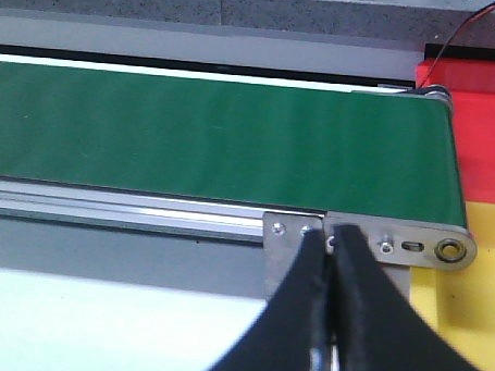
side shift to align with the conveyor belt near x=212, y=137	left: 8.0 cm
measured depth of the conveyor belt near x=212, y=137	35.3 cm
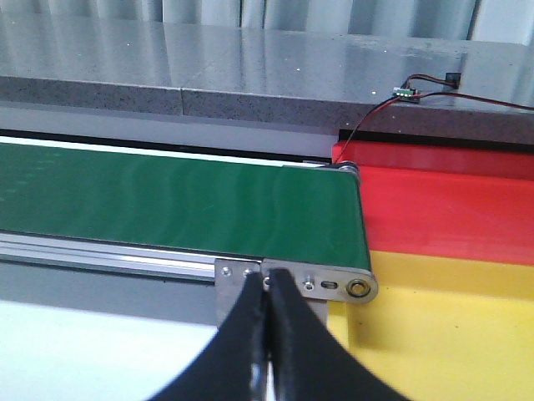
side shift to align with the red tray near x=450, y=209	right: 21.4 cm
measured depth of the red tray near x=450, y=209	48.6 cm
